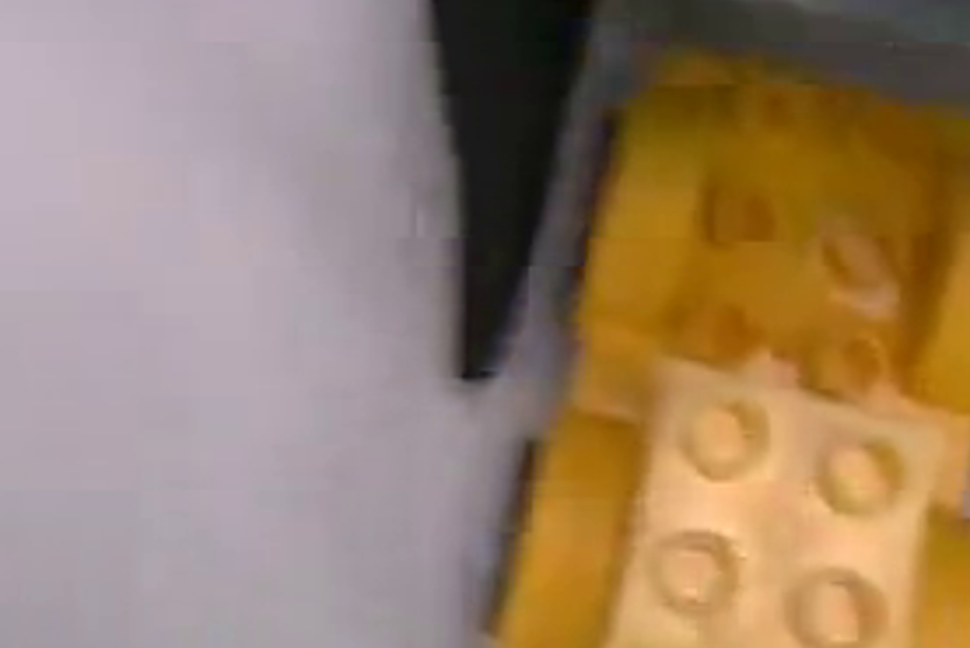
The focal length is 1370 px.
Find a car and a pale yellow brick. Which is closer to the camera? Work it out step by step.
Car: pixel (796, 208), depth ≈ 18.7 cm
Pale yellow brick: pixel (768, 548), depth ≈ 15.8 cm
Depths: 15.8 < 18.7
Closer to the camera: pale yellow brick
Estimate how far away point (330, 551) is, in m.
0.199
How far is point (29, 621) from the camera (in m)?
0.200
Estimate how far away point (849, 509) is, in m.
0.158
